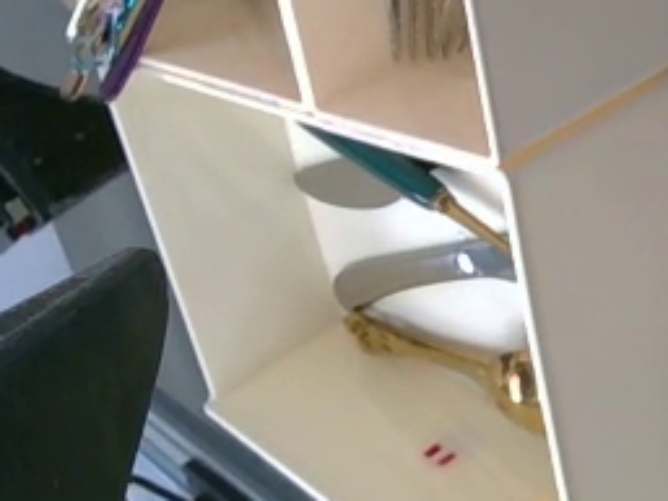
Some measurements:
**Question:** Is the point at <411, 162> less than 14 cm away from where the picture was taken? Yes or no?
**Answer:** No

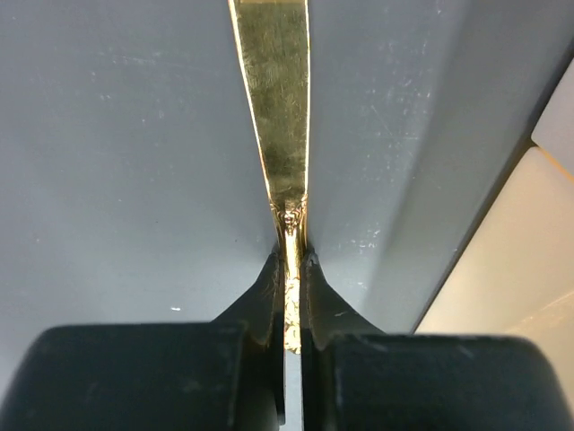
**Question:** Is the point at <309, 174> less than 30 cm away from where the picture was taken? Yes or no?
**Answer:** Yes

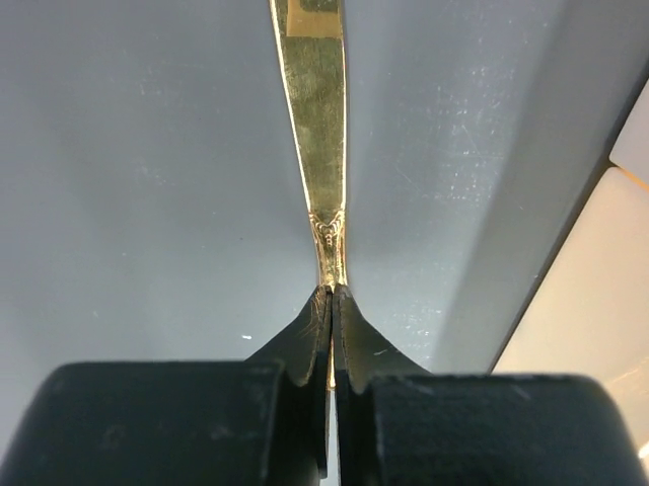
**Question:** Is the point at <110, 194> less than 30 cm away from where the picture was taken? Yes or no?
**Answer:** Yes

